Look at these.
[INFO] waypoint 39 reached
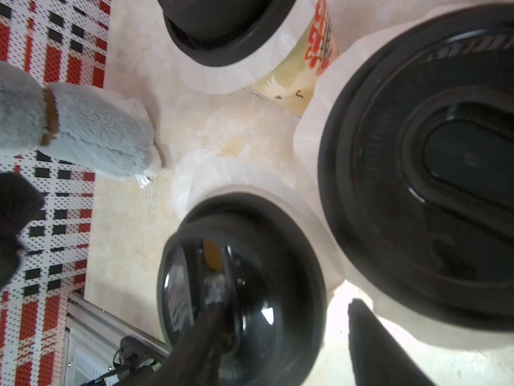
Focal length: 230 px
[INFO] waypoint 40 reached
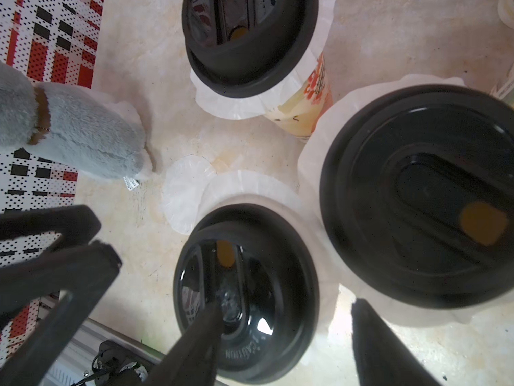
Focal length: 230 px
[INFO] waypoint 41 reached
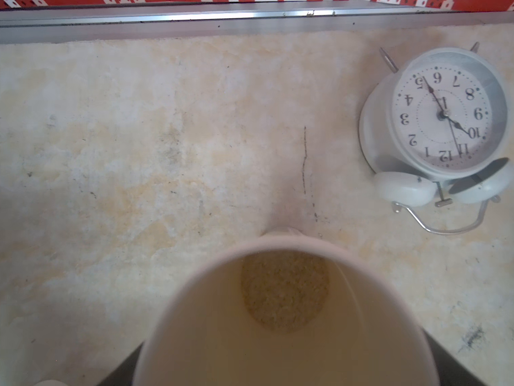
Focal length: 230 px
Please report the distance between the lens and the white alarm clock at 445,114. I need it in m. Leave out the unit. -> 0.172
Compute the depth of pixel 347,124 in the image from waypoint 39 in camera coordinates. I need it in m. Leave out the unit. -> 0.070
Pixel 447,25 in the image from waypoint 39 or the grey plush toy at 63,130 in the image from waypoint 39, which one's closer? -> pixel 447,25 in the image from waypoint 39
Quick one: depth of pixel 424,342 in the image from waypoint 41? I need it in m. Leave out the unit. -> 0.059
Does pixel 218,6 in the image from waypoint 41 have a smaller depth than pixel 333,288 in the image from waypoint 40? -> no
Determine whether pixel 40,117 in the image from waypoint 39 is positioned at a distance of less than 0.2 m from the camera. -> no
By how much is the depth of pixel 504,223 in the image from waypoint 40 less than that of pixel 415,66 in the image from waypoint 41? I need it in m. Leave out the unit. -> 0.105
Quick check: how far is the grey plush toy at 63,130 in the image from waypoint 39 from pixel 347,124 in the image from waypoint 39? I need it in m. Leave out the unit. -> 0.407
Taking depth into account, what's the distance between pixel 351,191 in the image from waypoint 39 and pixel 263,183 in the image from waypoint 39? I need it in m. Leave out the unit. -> 0.045
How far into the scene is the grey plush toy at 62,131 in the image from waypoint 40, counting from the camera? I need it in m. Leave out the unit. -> 0.353
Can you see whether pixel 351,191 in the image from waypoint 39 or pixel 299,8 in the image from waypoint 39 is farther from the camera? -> pixel 299,8 in the image from waypoint 39
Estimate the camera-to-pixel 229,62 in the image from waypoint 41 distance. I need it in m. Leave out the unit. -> 0.246
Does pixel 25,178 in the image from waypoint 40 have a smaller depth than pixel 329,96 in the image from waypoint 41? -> no
